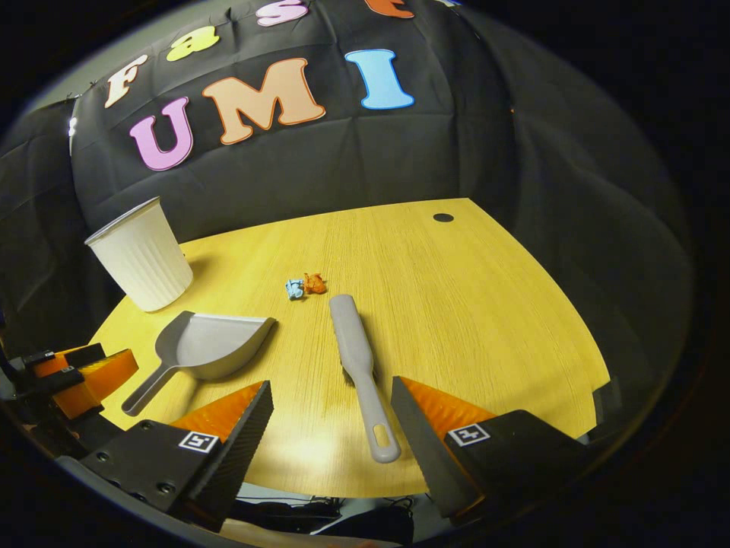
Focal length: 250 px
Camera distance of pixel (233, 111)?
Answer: around 23.2 in
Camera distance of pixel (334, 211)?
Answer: around 34.9 in
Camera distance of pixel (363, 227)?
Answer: around 27.9 in
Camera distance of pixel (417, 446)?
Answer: around 3.8 in
